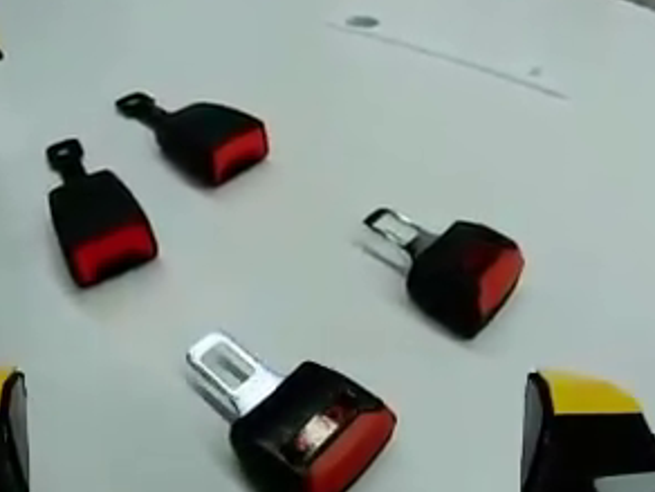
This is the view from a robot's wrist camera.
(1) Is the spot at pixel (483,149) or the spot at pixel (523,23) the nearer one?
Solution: the spot at pixel (483,149)
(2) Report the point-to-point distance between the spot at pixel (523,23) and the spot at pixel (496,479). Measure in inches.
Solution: 23.9 inches
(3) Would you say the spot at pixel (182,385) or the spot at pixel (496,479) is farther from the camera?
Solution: the spot at pixel (182,385)
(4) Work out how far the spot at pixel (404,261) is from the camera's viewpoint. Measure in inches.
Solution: 10.2 inches
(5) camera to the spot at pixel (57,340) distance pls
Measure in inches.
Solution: 8.2 inches
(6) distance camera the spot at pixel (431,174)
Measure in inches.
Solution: 12.5 inches
